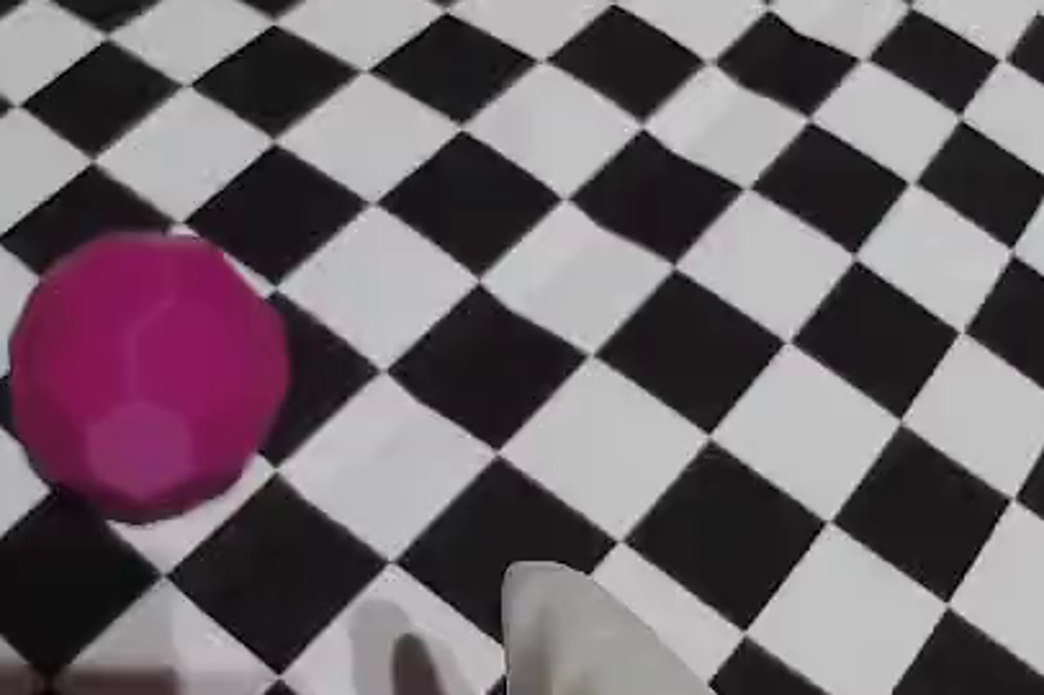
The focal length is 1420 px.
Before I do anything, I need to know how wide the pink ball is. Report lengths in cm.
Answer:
3.2
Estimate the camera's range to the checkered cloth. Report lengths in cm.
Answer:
19.7
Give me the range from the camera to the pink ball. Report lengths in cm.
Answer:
15.4
